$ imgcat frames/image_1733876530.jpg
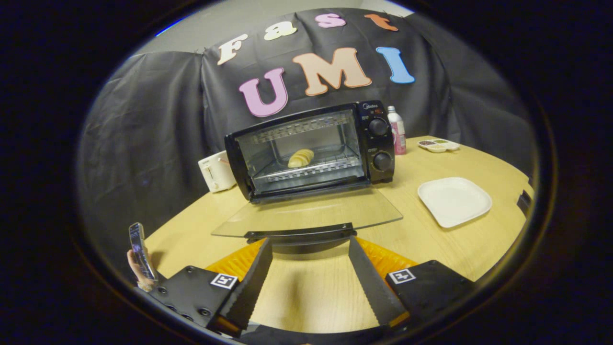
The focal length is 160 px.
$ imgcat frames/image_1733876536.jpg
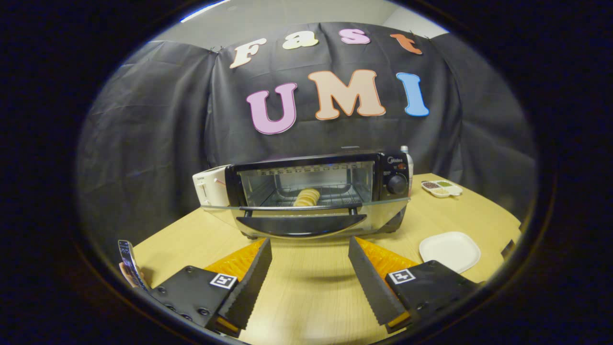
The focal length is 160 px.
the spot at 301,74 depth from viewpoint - 64.7 cm
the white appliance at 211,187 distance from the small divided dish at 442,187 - 86.6 cm
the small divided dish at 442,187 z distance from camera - 45.0 cm
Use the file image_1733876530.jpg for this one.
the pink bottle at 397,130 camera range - 45.6 cm
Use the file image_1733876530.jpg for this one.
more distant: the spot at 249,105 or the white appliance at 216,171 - the spot at 249,105
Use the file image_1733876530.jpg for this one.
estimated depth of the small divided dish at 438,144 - 44.3 cm
